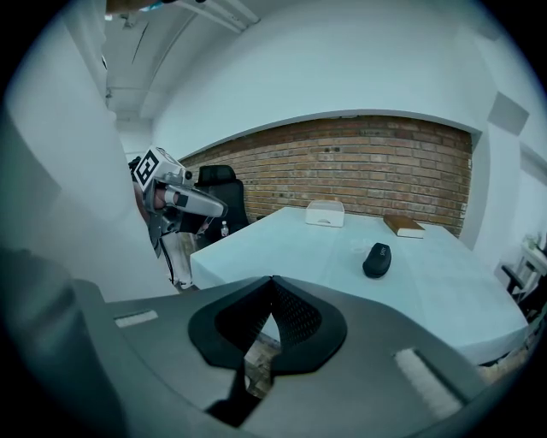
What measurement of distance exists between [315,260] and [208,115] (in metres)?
1.725

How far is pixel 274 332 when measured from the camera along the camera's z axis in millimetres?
272

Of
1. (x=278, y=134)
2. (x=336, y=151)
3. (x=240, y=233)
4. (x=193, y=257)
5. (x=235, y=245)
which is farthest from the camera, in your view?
(x=278, y=134)

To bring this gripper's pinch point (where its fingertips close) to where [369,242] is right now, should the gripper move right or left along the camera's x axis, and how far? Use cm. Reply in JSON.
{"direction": "right", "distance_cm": 41.2}

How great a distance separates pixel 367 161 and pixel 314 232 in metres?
0.634

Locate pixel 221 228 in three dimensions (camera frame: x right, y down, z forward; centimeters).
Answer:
(-46.3, 13.6, 109.0)

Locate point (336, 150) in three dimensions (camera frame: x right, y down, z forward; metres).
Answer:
(0.440, -0.449, 0.815)

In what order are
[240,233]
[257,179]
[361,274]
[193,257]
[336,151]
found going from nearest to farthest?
1. [361,274]
2. [193,257]
3. [240,233]
4. [336,151]
5. [257,179]

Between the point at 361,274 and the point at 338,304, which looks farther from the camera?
the point at 361,274

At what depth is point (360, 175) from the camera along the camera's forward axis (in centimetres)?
78.0

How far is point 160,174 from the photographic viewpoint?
0.568 feet

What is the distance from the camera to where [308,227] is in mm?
643

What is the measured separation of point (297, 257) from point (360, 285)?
0.212 m

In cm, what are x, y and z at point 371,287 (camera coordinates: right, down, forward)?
(25.4, 19.3, 26.5)

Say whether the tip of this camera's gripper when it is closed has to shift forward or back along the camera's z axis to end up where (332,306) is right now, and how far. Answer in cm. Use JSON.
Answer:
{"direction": "back", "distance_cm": 4.4}

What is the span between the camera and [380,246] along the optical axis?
0.342 meters

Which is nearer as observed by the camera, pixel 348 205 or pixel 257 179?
pixel 348 205

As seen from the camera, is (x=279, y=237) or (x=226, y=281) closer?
(x=226, y=281)

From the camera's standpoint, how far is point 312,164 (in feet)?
3.047

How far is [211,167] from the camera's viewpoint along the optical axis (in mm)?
1052

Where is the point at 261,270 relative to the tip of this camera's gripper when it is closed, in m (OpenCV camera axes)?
(-0.030, 0.118, 0.258)

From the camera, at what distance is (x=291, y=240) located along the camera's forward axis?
532 millimetres

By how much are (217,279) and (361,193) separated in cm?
96.8

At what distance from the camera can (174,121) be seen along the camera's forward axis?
1609 mm

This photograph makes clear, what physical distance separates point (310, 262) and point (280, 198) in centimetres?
80.5

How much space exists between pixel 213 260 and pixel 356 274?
0.459 metres

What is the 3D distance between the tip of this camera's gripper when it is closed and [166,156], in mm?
274
